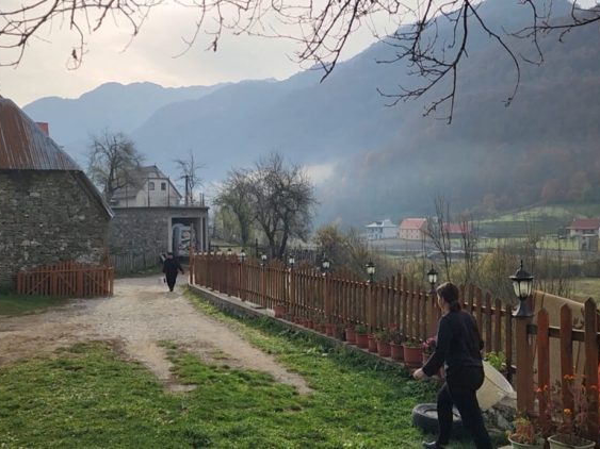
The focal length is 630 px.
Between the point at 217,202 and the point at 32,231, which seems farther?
the point at 217,202

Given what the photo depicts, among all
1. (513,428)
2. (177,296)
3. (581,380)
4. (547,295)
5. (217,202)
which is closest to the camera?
(581,380)

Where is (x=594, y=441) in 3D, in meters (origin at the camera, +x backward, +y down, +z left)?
(-4.36, 1.49, -2.02)

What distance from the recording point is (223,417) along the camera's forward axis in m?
6.17

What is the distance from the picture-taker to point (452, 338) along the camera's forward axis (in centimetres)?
495

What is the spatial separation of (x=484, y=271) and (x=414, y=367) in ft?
45.8

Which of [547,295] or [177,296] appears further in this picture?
[177,296]

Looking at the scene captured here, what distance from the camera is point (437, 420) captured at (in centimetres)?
570

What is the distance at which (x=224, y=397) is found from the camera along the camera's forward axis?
700 centimetres

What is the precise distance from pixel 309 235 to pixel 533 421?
39725 millimetres

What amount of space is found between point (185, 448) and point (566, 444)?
2904 millimetres

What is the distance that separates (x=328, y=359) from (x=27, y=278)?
53.7 feet

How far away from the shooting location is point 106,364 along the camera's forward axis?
29.1ft

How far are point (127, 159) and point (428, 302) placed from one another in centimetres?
5374

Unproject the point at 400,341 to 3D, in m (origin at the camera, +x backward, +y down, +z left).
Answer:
(-8.42, 1.55, -1.33)

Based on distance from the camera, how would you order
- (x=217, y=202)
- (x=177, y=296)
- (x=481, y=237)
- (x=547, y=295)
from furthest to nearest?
(x=217, y=202), (x=481, y=237), (x=177, y=296), (x=547, y=295)

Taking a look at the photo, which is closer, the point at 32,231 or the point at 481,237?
the point at 32,231

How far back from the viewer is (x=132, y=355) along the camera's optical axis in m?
9.85

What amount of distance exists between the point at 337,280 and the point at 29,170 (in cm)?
1637

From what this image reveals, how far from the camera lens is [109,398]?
22.4ft

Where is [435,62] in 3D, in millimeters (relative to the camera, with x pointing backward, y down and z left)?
(-4002, -1026, -854)

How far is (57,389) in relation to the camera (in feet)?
23.6

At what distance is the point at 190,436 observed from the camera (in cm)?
551
